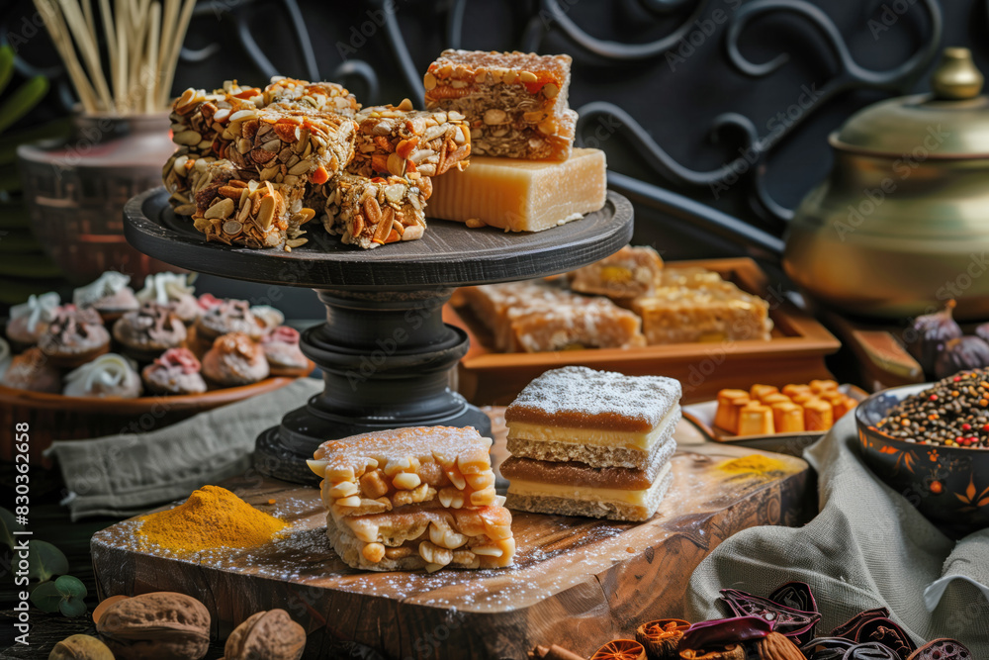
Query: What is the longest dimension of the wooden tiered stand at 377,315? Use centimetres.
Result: 24.9 centimetres
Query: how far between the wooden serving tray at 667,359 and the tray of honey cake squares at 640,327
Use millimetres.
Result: 68 millimetres
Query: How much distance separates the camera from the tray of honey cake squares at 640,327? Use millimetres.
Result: 1058 millimetres
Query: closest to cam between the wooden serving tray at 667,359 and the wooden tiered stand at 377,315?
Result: the wooden tiered stand
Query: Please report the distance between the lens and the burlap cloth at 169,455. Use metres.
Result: 0.920 metres
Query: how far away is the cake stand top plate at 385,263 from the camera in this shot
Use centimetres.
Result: 72.6 centimetres
